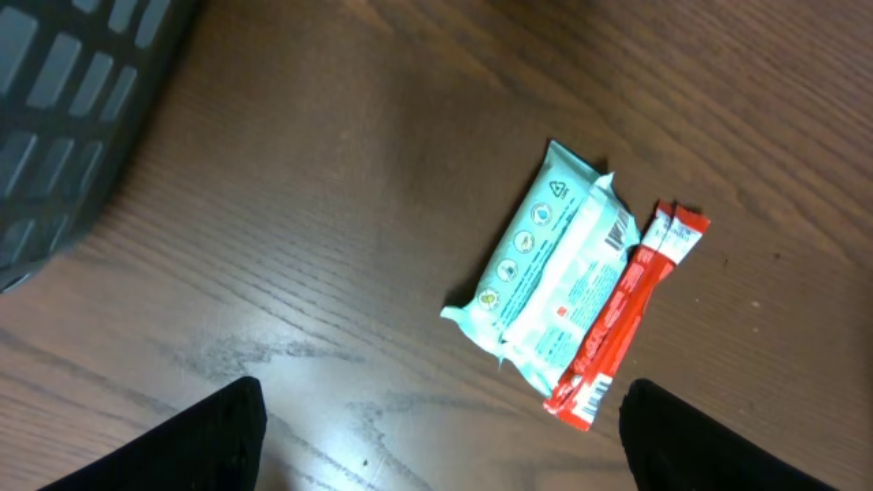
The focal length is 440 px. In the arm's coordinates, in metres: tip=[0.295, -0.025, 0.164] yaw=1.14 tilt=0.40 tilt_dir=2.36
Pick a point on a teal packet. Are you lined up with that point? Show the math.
Teal packet: at (559, 259)
Going straight down, the gripper lands at: (395, 278)
Offset right in the image ≈ 0.092 m
Offset up in the image ≈ 0.014 m
Image right, in the arm's axes = (cos(yaw), sin(yaw)) = (cos(1.14), sin(1.14)) = (0.418, 0.909)
Image up, in the arm's axes = (-sin(yaw), cos(yaw)) = (-0.909, 0.418)
Move = offset right * image right + offset up * image up = 0.092 * (0.418, 0.909) + 0.014 * (-0.909, 0.418) = (0.026, 0.089) m
New position = tip + move = (0.295, -0.025) + (0.026, 0.089) = (0.321, 0.064) m
Length of the move = sqrt(0.026^2 + 0.089^2) = 0.093 m
Lined up (within 0.02 m)? 0.093 >= 0.02, so no
